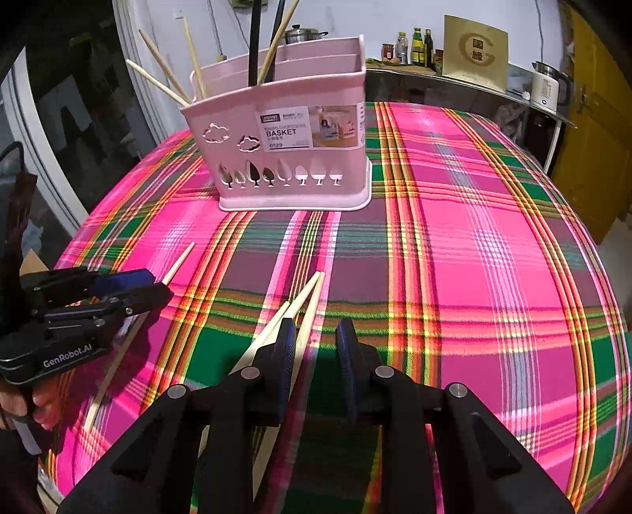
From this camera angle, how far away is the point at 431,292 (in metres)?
0.136

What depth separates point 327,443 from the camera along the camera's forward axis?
94 millimetres

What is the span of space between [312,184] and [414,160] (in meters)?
0.133

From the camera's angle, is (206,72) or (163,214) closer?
(206,72)

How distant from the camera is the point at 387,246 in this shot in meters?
0.163

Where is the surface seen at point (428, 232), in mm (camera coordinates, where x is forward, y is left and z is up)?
(166, -85, 24)

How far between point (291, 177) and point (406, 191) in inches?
4.01

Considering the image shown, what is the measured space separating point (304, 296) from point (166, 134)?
1.232 m

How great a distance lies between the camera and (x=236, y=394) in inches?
2.65

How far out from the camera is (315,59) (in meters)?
0.138

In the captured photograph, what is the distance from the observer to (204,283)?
6.53 inches

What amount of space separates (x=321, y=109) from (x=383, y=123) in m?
0.244

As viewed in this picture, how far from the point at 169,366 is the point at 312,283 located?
11.0 centimetres

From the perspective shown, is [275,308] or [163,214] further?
[163,214]

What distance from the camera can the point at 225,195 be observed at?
0.213 m

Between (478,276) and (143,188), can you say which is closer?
(478,276)

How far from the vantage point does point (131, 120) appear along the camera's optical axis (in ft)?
3.883

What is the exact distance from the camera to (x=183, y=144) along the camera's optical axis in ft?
1.351

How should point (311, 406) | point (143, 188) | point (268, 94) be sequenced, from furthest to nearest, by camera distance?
1. point (143, 188)
2. point (268, 94)
3. point (311, 406)

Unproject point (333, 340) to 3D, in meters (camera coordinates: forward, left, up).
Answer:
(0.127, -0.010, -0.041)

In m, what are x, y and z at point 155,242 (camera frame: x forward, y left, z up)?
(0.209, 0.162, 0.024)

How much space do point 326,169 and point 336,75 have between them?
0.241ft

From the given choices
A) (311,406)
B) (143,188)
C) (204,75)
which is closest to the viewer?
(311,406)
